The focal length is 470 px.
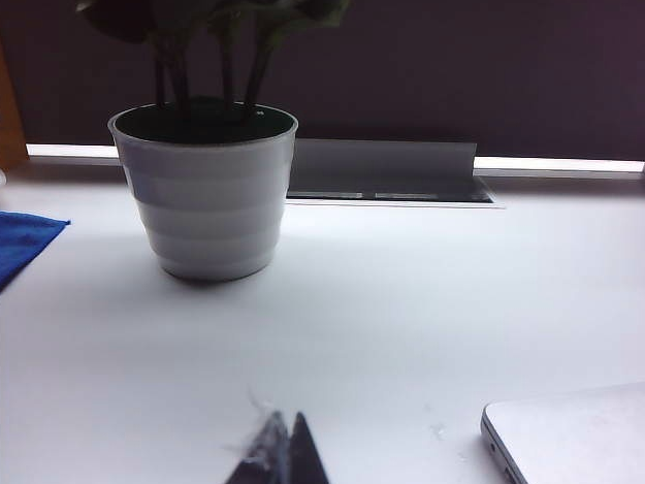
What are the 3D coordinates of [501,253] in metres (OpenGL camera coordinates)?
(0.193, -0.012, -0.503)

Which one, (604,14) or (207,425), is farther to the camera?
(604,14)

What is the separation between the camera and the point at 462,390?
32.5 cm

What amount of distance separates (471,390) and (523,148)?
0.518m

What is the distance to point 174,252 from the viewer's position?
0.425m

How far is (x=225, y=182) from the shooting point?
37.7 centimetres

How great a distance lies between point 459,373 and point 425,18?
0.495 m

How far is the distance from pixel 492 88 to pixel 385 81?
0.517 ft

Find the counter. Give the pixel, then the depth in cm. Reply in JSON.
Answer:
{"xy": [406, 305], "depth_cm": 41.3}

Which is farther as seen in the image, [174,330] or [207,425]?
[174,330]

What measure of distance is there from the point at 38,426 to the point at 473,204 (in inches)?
20.59

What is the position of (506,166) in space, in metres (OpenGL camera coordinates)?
(0.291, 0.120, -0.740)

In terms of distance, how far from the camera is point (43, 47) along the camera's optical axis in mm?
651

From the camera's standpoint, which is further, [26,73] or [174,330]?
[26,73]

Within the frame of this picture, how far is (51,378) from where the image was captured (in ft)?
1.080

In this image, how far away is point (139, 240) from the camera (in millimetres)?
509

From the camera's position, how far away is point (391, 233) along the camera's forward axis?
21.21 inches

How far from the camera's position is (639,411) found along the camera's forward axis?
0.938 ft
